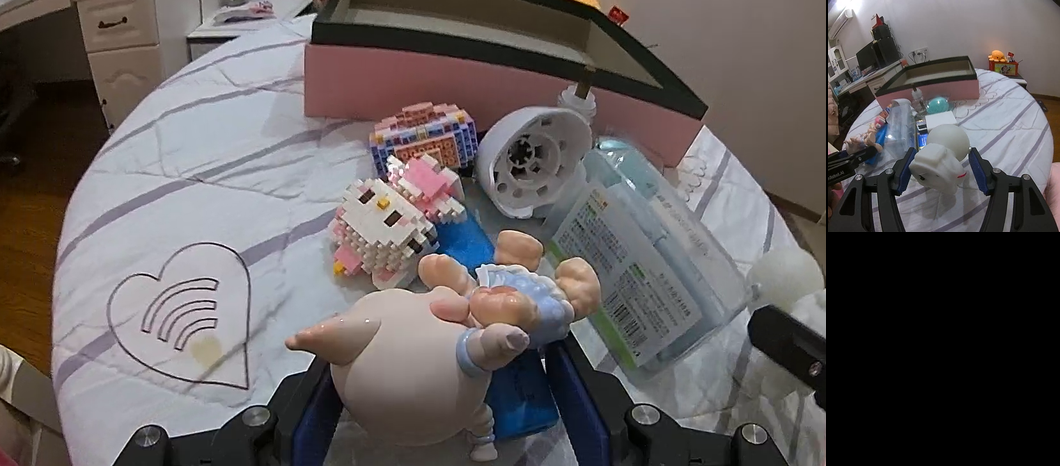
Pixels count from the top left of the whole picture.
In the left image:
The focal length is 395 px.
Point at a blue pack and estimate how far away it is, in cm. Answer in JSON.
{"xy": [468, 243], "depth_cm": 15.2}
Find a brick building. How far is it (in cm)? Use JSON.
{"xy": [427, 134], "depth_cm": 17.2}
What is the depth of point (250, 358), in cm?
11.7
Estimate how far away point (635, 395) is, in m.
0.139
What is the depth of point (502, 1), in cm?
37.7
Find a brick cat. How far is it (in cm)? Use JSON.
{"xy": [385, 224], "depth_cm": 14.0}
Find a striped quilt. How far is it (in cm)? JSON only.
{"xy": [200, 197], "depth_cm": 15.7}
